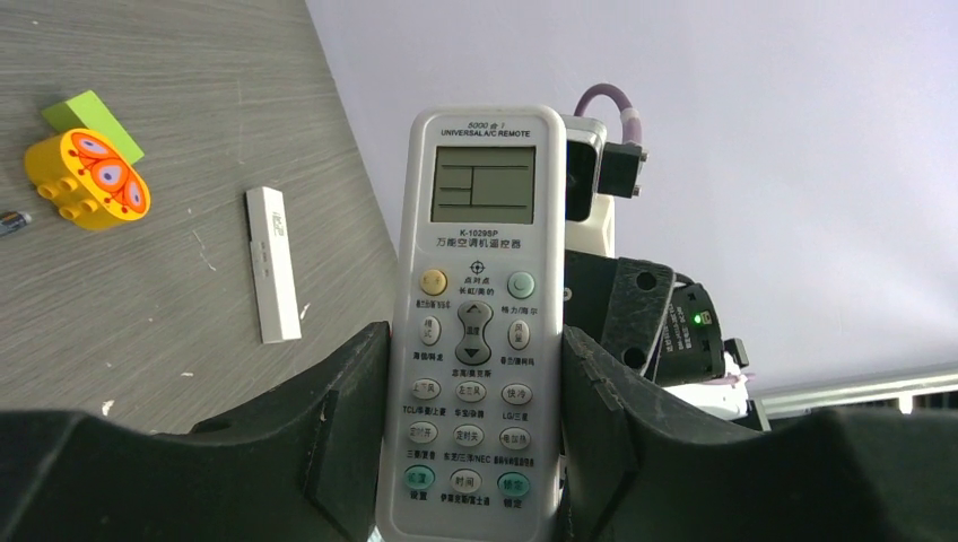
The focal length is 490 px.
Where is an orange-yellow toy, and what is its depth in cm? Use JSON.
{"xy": [81, 174], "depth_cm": 29.8}
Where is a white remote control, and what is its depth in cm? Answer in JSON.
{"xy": [470, 443], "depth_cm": 12.7}
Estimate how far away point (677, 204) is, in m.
0.74
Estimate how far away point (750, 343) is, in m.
0.81
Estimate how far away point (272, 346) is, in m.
0.48
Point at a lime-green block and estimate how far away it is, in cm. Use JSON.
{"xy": [81, 112], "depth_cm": 31.4}
